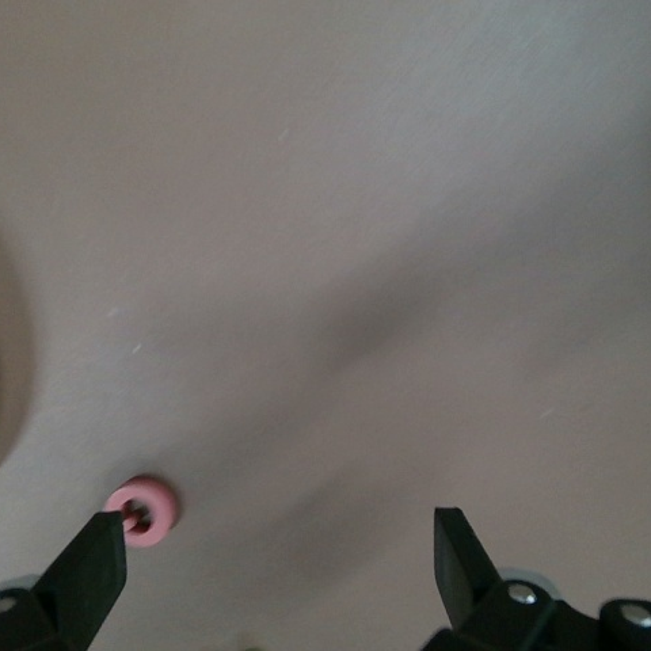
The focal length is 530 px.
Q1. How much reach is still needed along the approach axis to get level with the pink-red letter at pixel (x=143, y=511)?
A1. Approximately 9.7 cm

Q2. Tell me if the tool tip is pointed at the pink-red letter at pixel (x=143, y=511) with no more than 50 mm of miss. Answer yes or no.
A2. No

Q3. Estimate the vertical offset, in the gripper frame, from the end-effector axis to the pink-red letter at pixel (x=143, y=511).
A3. 4.5 cm down

